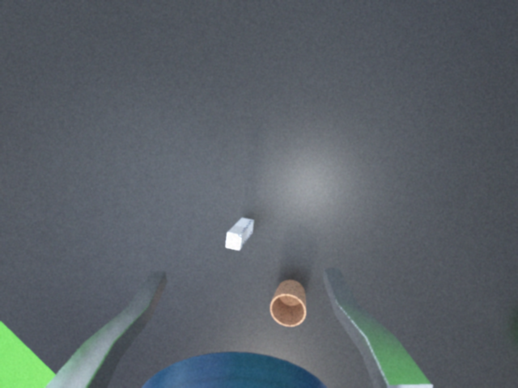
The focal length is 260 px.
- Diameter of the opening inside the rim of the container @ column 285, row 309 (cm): 4
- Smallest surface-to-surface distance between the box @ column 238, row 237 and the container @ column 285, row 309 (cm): 7
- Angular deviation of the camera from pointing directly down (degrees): 17
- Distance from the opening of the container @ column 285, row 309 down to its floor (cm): 4
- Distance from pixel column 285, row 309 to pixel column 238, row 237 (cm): 13
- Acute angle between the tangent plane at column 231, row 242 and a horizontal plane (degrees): 0
